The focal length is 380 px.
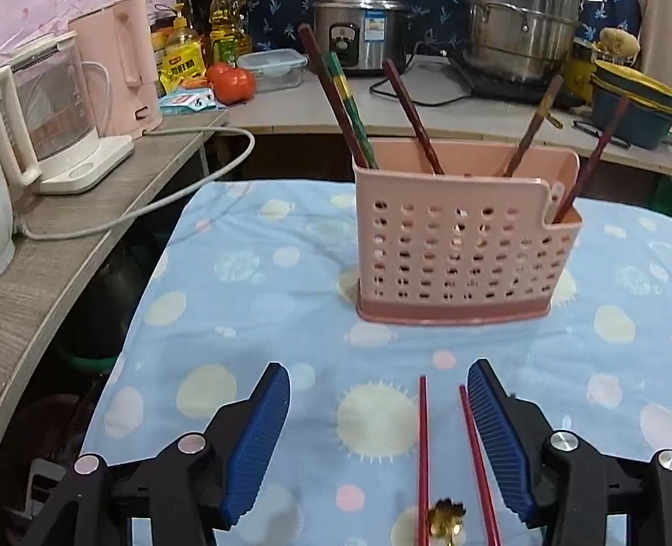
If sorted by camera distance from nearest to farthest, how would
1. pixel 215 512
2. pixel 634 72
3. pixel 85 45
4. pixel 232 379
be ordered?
pixel 215 512, pixel 232 379, pixel 85 45, pixel 634 72

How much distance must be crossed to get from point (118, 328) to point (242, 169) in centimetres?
44.2

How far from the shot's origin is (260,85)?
0.762 meters

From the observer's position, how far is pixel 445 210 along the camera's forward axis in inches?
10.05

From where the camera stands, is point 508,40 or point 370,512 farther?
point 508,40

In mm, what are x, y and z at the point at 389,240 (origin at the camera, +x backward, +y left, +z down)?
(-284, -40, -24)

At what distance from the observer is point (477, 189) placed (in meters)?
0.240

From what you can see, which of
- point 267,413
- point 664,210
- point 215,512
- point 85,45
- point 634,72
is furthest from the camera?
point 664,210

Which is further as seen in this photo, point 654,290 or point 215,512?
point 654,290

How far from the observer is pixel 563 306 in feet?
1.093

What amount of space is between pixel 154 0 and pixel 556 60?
41.58 inches

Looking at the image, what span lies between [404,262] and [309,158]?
0.553m

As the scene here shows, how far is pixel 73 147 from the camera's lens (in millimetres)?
437

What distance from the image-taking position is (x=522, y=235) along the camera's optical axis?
265 millimetres

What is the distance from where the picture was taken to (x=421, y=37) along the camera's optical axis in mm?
1009

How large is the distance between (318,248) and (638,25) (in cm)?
116.6

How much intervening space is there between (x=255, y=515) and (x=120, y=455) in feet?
0.407

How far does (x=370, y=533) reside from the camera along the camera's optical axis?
0.206 meters

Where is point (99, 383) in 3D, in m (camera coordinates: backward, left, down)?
(-0.501, 0.374, 0.170)

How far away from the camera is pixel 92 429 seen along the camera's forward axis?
0.271 meters

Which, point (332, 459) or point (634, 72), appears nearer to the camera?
point (332, 459)

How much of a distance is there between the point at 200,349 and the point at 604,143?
40.0 cm

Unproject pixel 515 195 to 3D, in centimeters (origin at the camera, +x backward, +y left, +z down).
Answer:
(-24.0, -12.3, -5.4)
